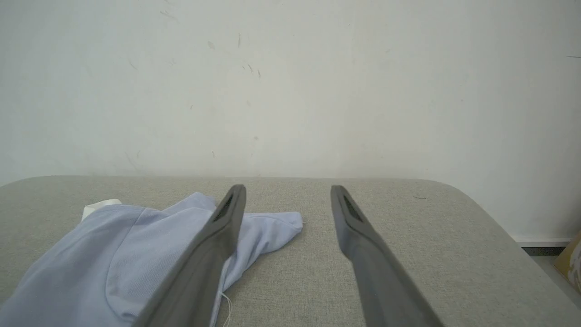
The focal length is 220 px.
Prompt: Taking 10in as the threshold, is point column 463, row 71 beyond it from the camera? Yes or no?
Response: Yes

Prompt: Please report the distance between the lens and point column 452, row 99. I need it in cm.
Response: Roughly 47.6cm.

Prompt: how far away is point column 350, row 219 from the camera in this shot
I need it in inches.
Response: I'd estimate 3.4in.

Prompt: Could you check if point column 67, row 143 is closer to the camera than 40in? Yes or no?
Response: Yes

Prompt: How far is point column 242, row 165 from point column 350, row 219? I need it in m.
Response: I'd say 0.547m.

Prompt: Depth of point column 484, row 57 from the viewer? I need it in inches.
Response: About 16.9in.

